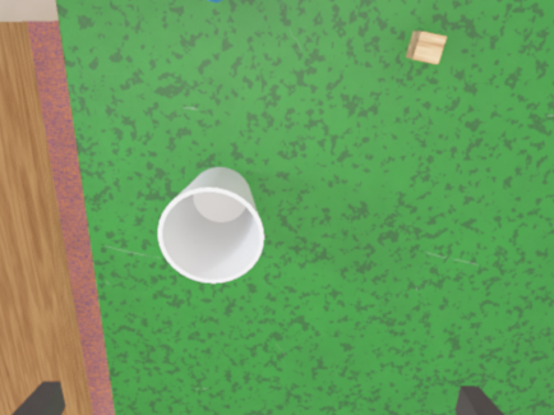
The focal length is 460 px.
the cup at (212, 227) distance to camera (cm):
46.9
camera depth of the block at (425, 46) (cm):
40.5
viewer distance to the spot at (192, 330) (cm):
53.6
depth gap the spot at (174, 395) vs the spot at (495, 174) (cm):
9.9
